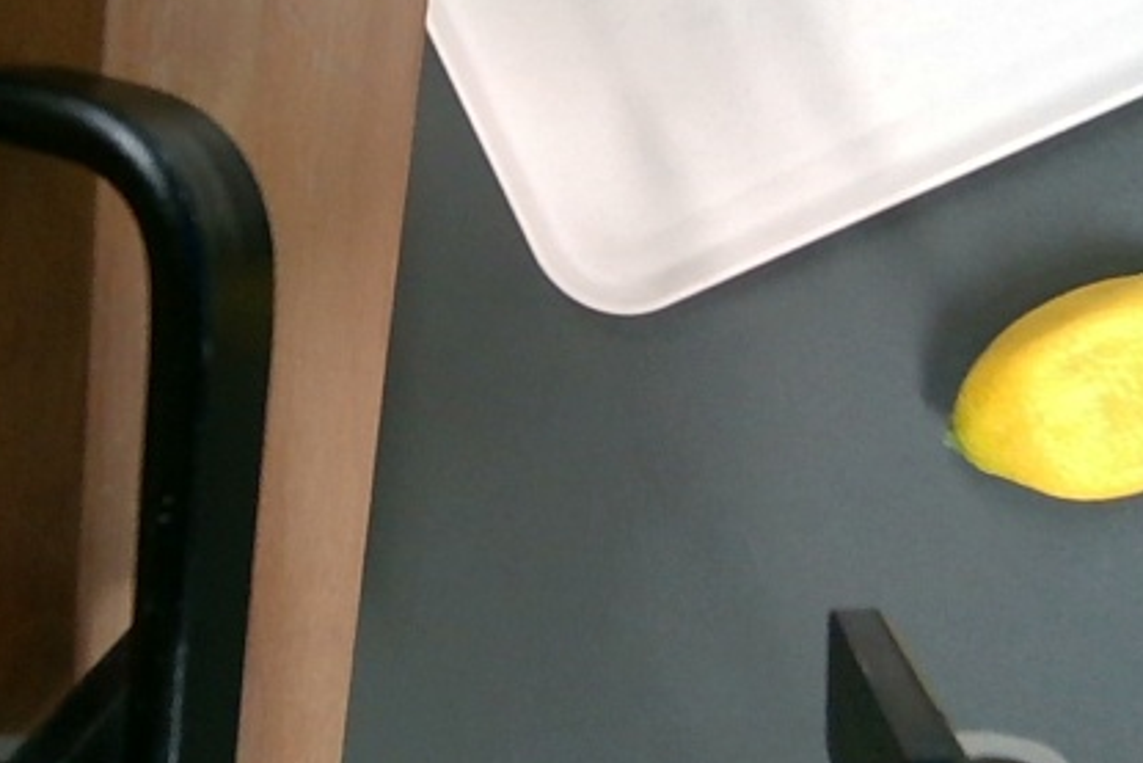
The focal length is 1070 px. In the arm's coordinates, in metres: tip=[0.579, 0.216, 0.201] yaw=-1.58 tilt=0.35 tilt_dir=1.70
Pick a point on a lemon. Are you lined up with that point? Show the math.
Lemon: at (1111, 387)
Where the gripper would land: (765, 316)
Error right in the picture ~ 0.100 m
Error up in the picture ~ -0.006 m
Picture right, in the arm's axes = (cos(yaw), sin(yaw)) = (cos(-1.58), sin(-1.58)) = (-0.009, -1.000)
Picture up, in the arm's axes = (-sin(yaw), cos(yaw)) = (1.000, -0.009)
Move = error right * picture right + error up * picture up = 0.100 * (-0.009, -1.000) + (-0.006) * (1.000, -0.009) = (-0.007, -0.100) m
New position = tip + move = (0.579, 0.216) + (-0.007, -0.100) = (0.572, 0.116) m
Length of the move = sqrt((-0.007)**2 + (-0.100)**2) = 0.100 m
Lined up (within 0.02 m)? 0.100 >= 0.02, so no
